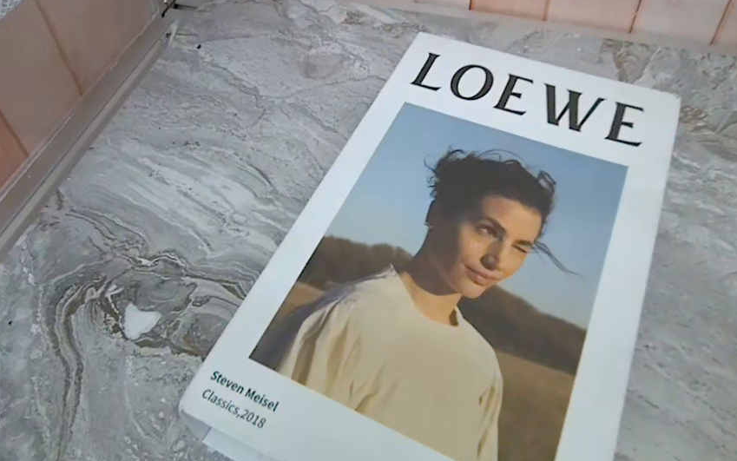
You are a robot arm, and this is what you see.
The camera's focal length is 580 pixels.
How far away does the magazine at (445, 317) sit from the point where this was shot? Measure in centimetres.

Its depth is about 26.7 cm.

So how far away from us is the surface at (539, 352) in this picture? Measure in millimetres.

Somewhere near 254 mm.

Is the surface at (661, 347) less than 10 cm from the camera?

Nope

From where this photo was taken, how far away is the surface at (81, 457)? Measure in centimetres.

Depth: 28.4 cm.

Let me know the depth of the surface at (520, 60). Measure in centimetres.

The depth is 36.0 cm.

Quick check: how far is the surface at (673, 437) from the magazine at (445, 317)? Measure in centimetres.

Roughly 11.7 cm.

